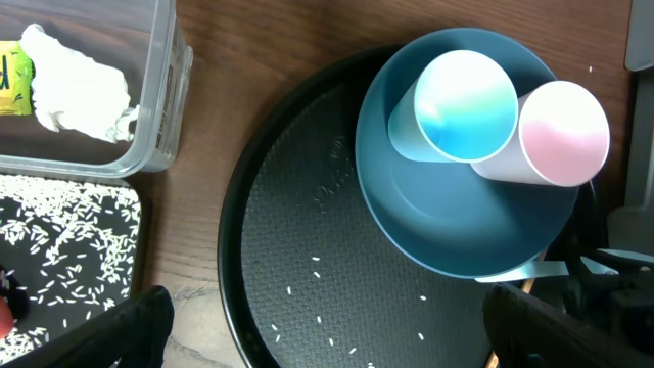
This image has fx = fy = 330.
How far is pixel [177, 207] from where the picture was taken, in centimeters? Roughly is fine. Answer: 27
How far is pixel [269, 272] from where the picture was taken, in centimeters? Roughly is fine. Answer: 28
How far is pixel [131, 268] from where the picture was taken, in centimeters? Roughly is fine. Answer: 25
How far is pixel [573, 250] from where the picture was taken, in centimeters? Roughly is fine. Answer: 29
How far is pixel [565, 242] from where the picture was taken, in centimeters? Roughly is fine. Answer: 33
